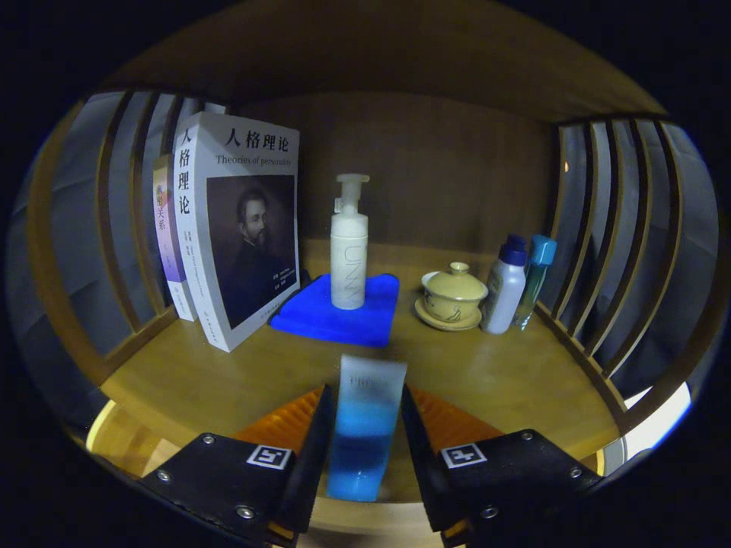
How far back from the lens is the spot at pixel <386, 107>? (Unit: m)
0.291 metres.
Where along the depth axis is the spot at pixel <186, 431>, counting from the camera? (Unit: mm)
118 millimetres.
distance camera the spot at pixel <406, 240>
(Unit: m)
0.377 metres.
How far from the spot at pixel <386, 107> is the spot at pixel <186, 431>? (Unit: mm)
494 millimetres.
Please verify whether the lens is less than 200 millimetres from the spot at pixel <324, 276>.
No.
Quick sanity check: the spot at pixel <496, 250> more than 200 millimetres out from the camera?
Yes.
